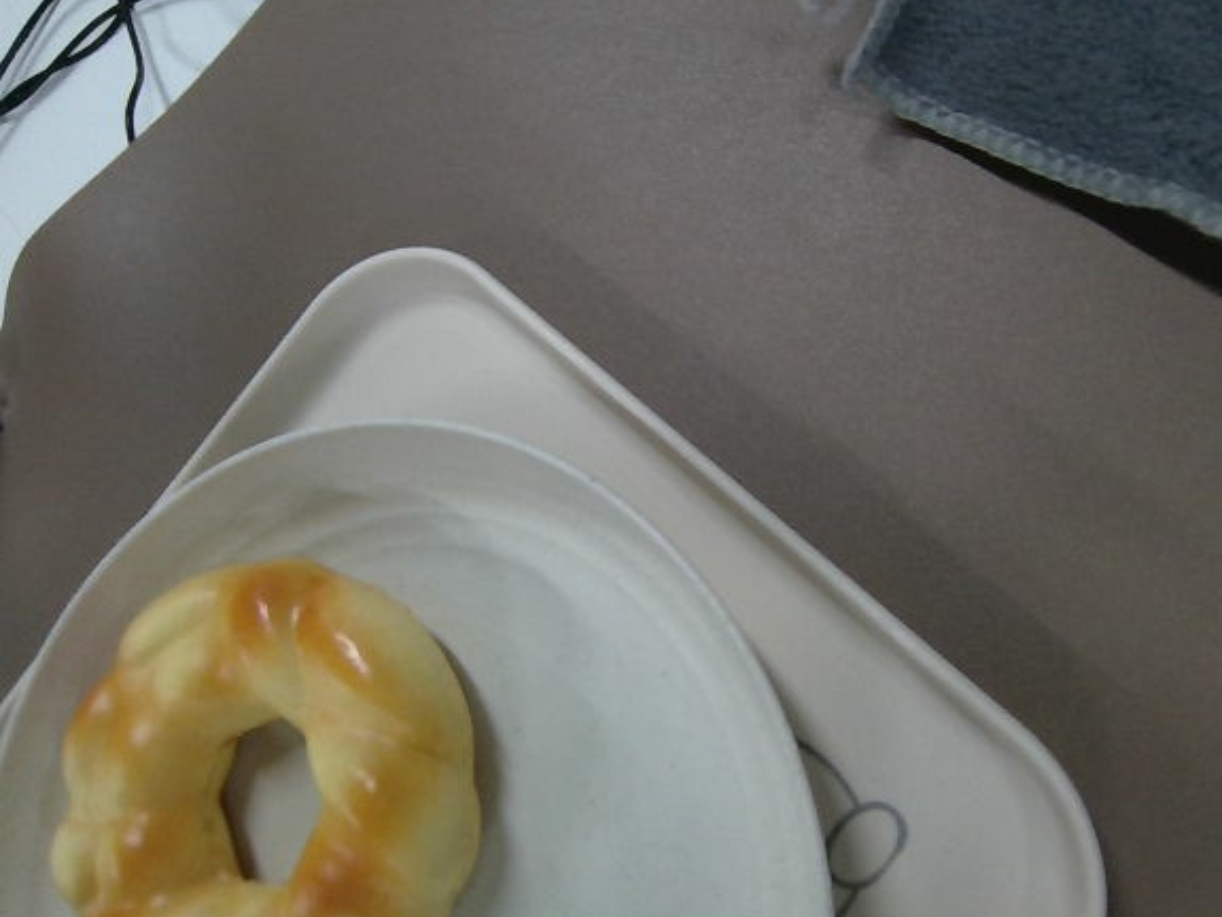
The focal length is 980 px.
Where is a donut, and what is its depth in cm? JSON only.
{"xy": [242, 648], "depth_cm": 20.0}
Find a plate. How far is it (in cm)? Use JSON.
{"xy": [639, 771], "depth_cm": 19.7}
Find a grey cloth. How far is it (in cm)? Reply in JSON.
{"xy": [1176, 79], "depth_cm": 19.2}
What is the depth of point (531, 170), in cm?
25.0
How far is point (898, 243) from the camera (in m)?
0.214
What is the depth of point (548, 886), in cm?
20.0
